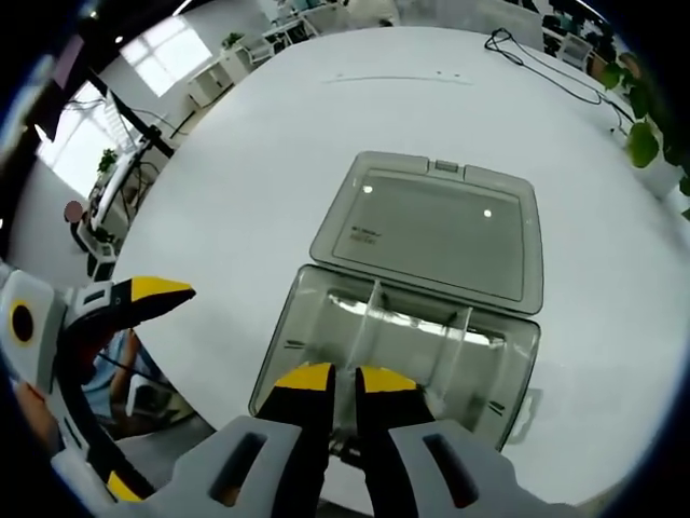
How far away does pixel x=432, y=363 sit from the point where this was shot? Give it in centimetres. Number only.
14.3
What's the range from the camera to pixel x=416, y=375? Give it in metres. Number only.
0.143
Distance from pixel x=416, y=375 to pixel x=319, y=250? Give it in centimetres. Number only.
11.2
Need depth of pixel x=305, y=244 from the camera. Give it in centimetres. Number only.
21.0
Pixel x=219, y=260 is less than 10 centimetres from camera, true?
No.
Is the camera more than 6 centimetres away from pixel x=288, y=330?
Yes.
